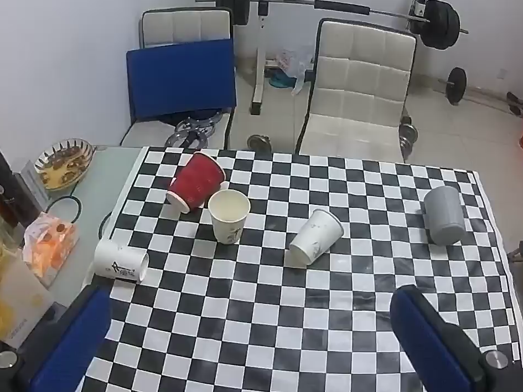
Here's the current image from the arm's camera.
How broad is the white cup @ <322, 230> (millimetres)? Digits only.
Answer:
62
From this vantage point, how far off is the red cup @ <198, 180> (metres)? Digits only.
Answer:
0.685
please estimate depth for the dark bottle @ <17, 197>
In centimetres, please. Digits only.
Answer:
57.4
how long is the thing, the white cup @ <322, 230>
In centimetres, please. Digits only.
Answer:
11.1
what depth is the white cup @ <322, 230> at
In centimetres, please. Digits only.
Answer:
60.1
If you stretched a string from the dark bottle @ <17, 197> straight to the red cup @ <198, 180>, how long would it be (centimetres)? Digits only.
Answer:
38.4
